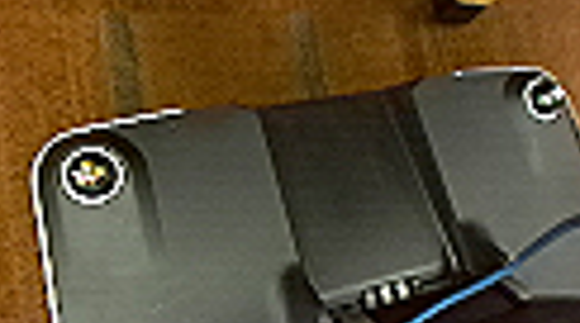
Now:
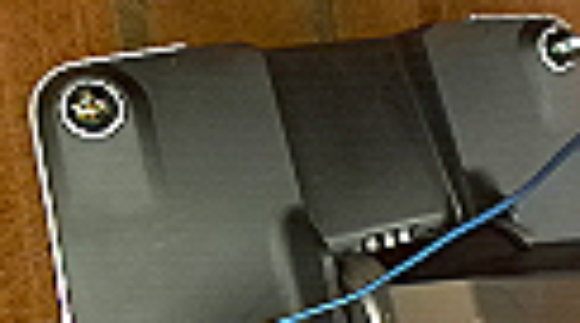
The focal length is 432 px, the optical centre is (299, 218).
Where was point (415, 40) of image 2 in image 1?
[405, 95]
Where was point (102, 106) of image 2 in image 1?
[102, 173]
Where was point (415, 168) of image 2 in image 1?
[410, 219]
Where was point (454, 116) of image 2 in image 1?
[445, 170]
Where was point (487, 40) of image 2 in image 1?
[473, 93]
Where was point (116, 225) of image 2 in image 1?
[114, 290]
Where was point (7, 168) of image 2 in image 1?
[1, 228]
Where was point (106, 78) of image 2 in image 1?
[106, 144]
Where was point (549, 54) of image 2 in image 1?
[535, 106]
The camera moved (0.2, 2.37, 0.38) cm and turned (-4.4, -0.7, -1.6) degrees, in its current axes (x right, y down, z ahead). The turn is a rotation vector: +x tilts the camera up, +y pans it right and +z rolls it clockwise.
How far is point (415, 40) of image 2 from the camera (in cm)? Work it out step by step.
In image 1: (405, 95)
Lens distortion: small
Corrected for the turn = (405, 95) rotated by (4.4, 0.7, 1.6) degrees = (417, 61)
Parallax in y = 61 − 40 = 21 px
Pixels from centre = 61 − 218 = -157 px
Depth = (focal length × move down − pixels from centre × move ahead) / parallax = (432 × 2.37 − (-157) × 0.38) / 21 = (1023.84 − (-59.66)) / 21 = 1083.5 / 21 = 51.6 cm
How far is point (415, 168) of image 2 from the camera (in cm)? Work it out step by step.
In image 1: (410, 219)
Lens distortion: small
Corrected for the turn = (410, 219) rotated by (4.4, 0.7, 1.6) degrees = (416, 189)
Parallax in y = 189 − 168 = 21 px
Pixels from centre = 189 − 218 = -29 px
Depth = (focal length × move down − pixels from centre × move ahead) / parallax = (432 × 2.37 − (-29) × 0.38) / 21 = (1023.84 − (-11.02)) / 21 = 1034.86 / 21 = 49.3 cm
